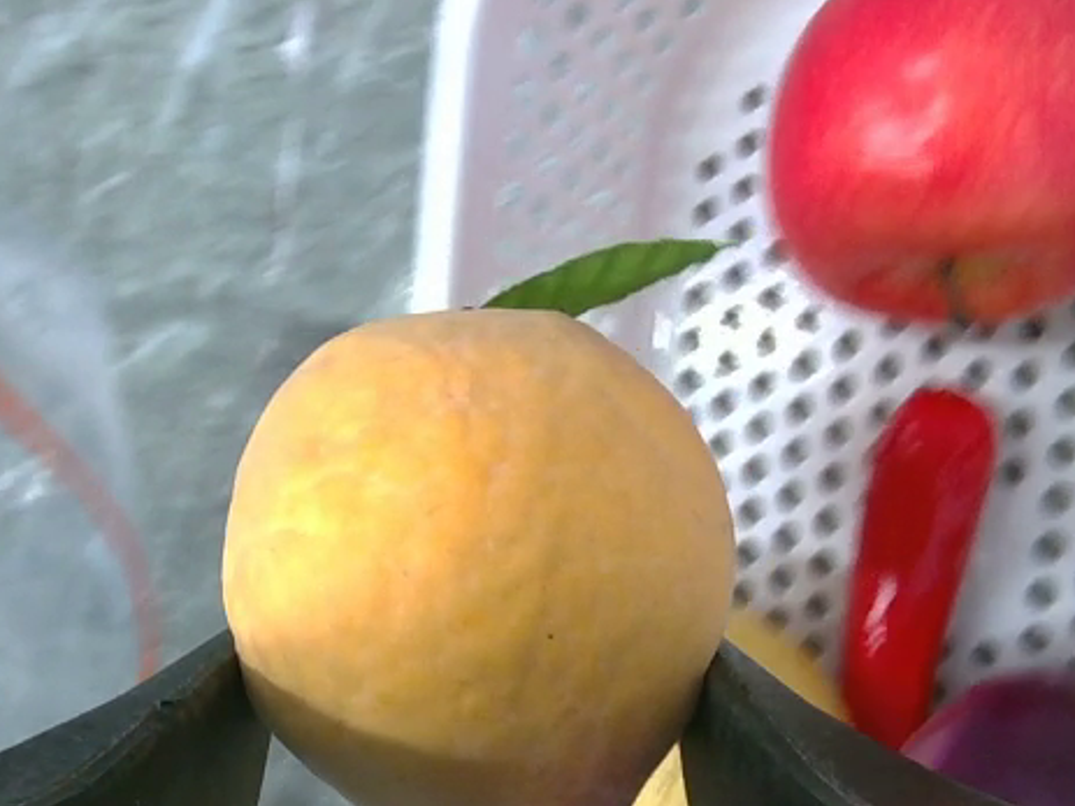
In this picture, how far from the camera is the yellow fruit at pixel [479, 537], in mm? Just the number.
105
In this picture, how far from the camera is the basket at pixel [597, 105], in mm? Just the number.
239
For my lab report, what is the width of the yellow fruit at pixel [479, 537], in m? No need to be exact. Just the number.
0.07
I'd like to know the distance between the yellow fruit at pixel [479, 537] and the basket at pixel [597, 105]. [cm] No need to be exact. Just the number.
18
